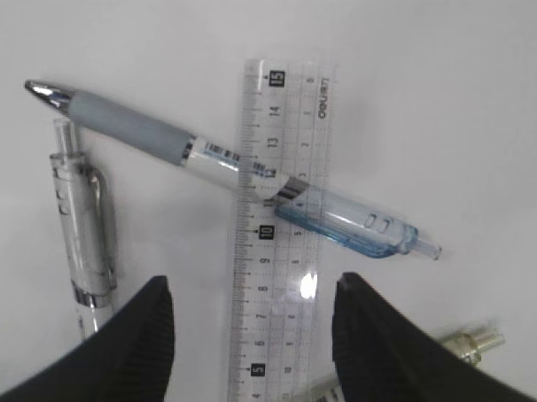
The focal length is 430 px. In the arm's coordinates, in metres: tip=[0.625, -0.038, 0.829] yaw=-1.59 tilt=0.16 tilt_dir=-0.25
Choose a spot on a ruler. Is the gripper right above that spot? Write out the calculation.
Ruler: pixel (281, 239)
Where the gripper would land: (245, 239)
Error right in the picture: about 0.013 m
Error up in the picture: about 0.000 m
Picture right, in the arm's axes = (cos(yaw), sin(yaw)) = (cos(-1.59), sin(-1.59)) = (-0.019, -1.000)
Picture up, in the arm's axes = (-sin(yaw), cos(yaw)) = (1.000, -0.019)
Move = error right * picture right + error up * picture up = 0.013 * (-0.019, -1.000) + 0.000 * (1.000, -0.019) = (0.000, -0.013) m
Goal = tip + move = (0.625, -0.038) + (0.000, -0.013) = (0.625, -0.051) m
Distance to move = sqrt(0.000^2 + (-0.013)^2) = 0.013 m
Lined up (within 0.02 m)? 0.013 < 0.02, so yes
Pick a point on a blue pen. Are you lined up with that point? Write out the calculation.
Blue pen: pixel (236, 167)
Where the gripper would land: (245, 239)
Error right in the picture: about -0.004 m
Error up in the picture: about 0.027 m
Picture right, in the arm's axes = (cos(yaw), sin(yaw)) = (cos(-1.59), sin(-1.59)) = (-0.019, -1.000)
Picture up, in the arm's axes = (-sin(yaw), cos(yaw)) = (1.000, -0.019)
Move = error right * picture right + error up * picture up = -0.004 * (-0.019, -1.000) + 0.027 * (1.000, -0.019) = (0.027, 0.003) m
Goal = tip + move = (0.625, -0.038) + (0.027, 0.003) = (0.652, -0.035) m
Distance to move = sqrt(0.027^2 + 0.003^2) = 0.027 m
Lined up (within 0.02 m)? 0.027 >= 0.02, so no
